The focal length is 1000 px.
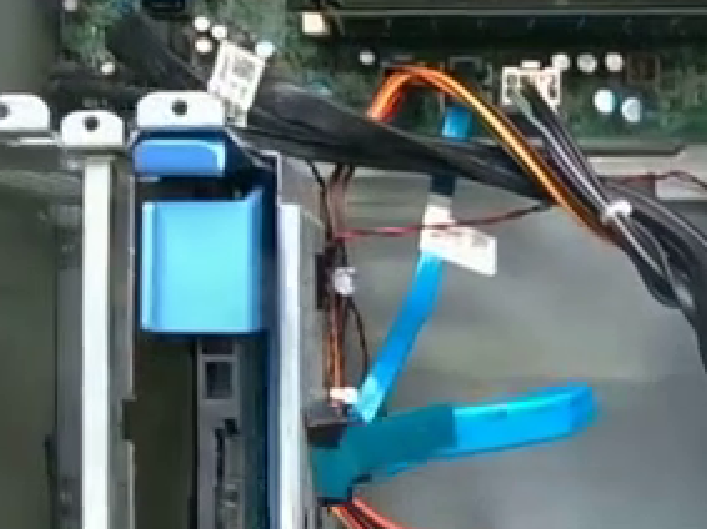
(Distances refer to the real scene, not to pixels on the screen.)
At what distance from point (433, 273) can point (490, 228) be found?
7.5 centimetres

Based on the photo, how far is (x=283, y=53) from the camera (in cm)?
34.1

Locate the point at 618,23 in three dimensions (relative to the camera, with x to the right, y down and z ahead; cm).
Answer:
(8.5, -7.7, 30.9)

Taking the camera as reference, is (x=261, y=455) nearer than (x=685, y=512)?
Yes

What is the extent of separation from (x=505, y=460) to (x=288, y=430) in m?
0.162

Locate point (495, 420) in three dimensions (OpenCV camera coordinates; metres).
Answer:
(0.033, 0.036, 0.227)

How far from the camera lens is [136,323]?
20.5cm

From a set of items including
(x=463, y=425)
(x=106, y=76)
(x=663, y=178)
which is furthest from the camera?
(x=663, y=178)

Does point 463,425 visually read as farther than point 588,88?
No

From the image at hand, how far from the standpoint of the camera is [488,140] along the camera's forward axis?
0.296m

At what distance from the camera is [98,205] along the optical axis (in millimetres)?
205

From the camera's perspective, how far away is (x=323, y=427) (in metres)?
0.239

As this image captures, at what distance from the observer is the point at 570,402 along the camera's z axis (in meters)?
0.214

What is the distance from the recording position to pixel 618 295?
351mm

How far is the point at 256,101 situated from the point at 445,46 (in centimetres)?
8.5

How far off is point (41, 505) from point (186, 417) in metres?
0.154

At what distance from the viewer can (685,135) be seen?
13.06 inches

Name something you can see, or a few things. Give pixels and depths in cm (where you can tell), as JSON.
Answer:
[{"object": "blue flat cable", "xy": [468, 430]}, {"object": "disk", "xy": [208, 475], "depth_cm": 20.4}]
